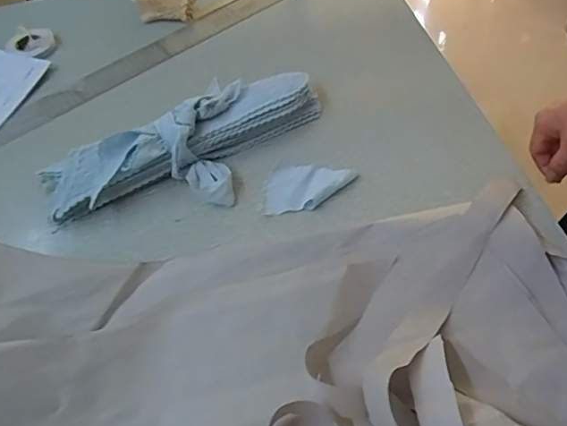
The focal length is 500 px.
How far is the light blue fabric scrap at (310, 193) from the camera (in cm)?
57.7
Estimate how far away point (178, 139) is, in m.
0.565
